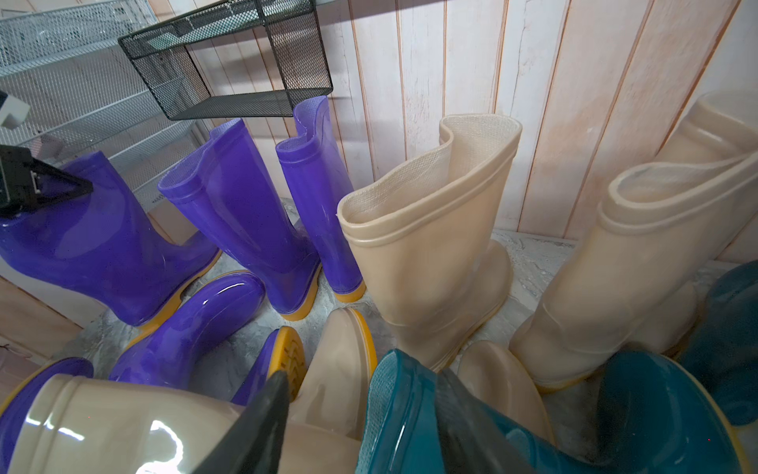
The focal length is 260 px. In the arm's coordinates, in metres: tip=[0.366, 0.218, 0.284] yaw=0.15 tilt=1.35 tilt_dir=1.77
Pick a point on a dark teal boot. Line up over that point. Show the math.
Dark teal boot: at (410, 435)
Where the gripper would land: (398, 454)
Gap right in the image ≈ 0.008 m
Gap up in the image ≈ 0.008 m
Image right, in the arm's axes = (cos(yaw), sin(yaw)) = (cos(0.15), sin(0.15)) = (0.989, 0.149)
Image up, in the arm's axes = (-sin(yaw), cos(yaw)) = (-0.149, 0.989)
Move = gap right · image right + gap up · image up = 0.008 · (0.989, 0.149) + 0.008 · (-0.149, 0.989) = (0.007, 0.009) m
Goal = tip + move = (0.366, 0.218) + (0.007, 0.009) = (0.373, 0.227) m
Length of the move = √(0.007² + 0.009²) = 0.011 m
Lined up already (within 0.02 m)? 0.011 < 0.02, so yes
